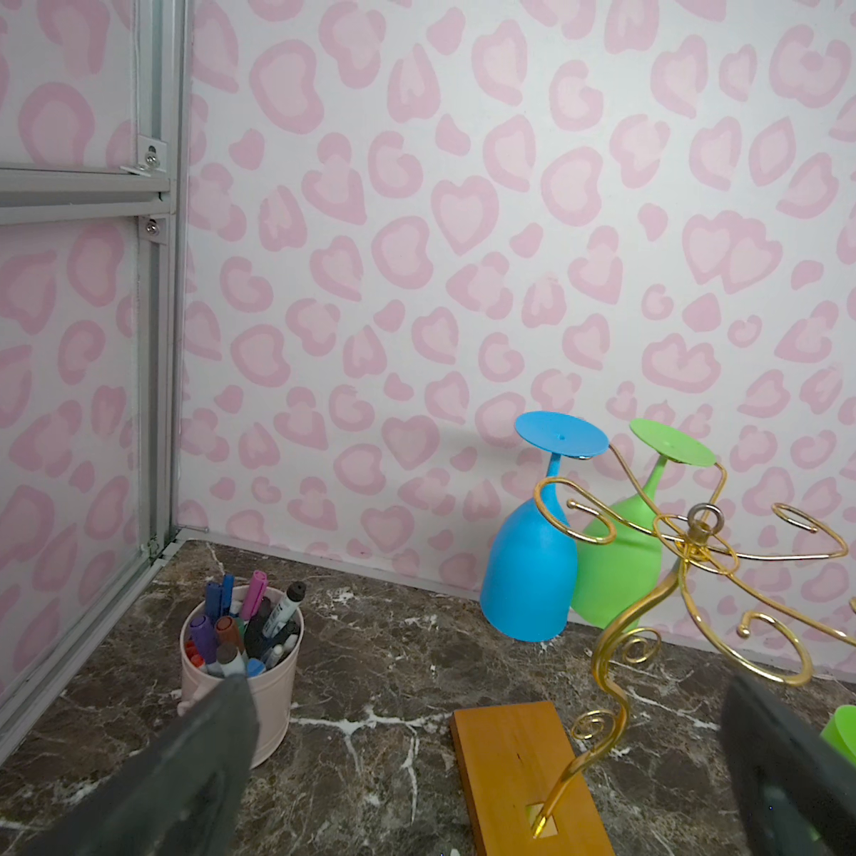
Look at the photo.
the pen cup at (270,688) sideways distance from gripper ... 17 centimetres to the left
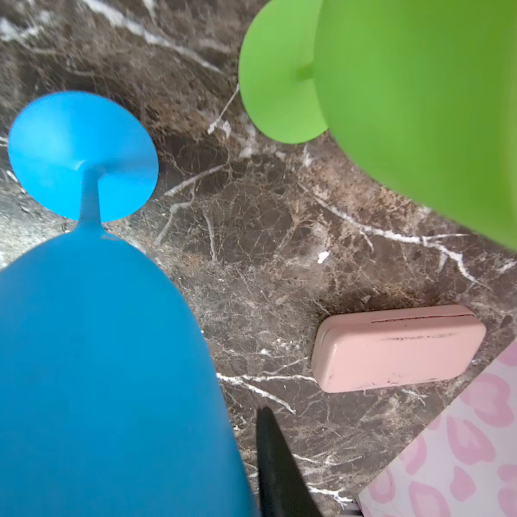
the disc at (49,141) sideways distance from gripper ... 9 centimetres to the left
